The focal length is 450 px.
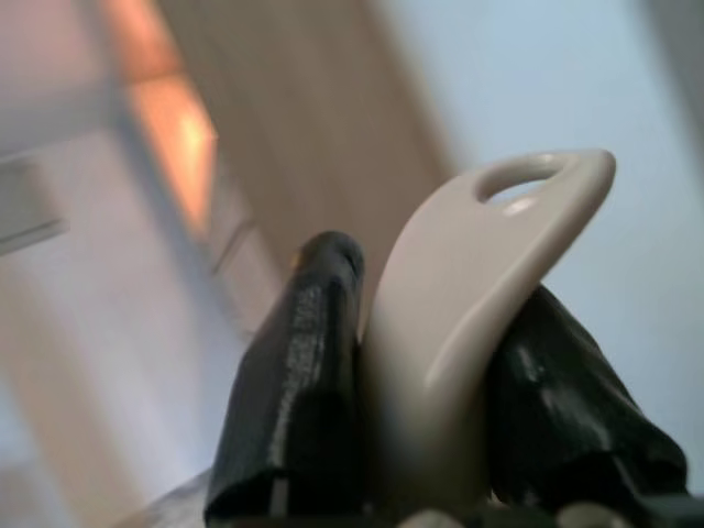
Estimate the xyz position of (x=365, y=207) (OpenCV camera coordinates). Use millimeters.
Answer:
(28, -95, 848)

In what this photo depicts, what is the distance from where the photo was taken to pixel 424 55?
86.1cm

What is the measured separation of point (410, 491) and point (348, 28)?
936 millimetres

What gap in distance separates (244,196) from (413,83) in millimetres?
413

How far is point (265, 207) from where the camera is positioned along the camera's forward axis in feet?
2.644

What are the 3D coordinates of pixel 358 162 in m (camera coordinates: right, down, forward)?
(0.013, -0.182, 0.852)

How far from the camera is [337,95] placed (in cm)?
85.1

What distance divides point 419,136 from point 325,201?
0.789 ft

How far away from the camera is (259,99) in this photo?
0.815 meters

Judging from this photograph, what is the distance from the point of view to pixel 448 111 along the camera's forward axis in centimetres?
86.5

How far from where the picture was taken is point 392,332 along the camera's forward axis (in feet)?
0.209

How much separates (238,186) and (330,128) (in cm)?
20.7

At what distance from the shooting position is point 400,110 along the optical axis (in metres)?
0.887

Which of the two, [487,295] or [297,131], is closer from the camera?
[487,295]

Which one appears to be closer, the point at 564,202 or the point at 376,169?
the point at 564,202

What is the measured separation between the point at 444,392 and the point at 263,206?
0.775 m

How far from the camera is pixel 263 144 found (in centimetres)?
81.3

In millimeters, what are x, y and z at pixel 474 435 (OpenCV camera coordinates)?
(17, 24, 59)

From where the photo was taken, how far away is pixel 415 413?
2.29 inches

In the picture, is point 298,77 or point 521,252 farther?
point 298,77
